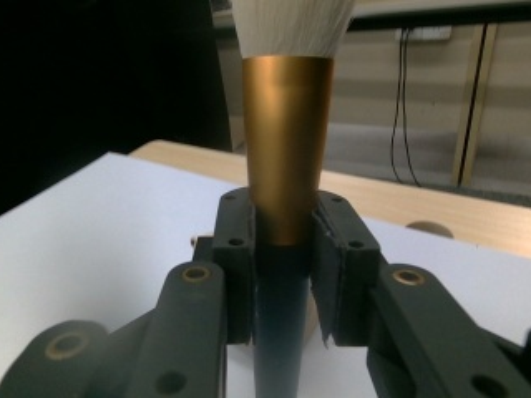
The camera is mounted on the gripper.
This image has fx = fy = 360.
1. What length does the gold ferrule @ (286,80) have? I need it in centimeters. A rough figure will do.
I'd say 4 cm.
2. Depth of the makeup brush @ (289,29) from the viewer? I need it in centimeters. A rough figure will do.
I'd estimate 7 cm.
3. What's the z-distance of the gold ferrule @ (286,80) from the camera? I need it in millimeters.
It's roughly 71 mm from the lens.
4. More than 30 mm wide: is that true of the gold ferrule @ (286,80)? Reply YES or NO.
NO
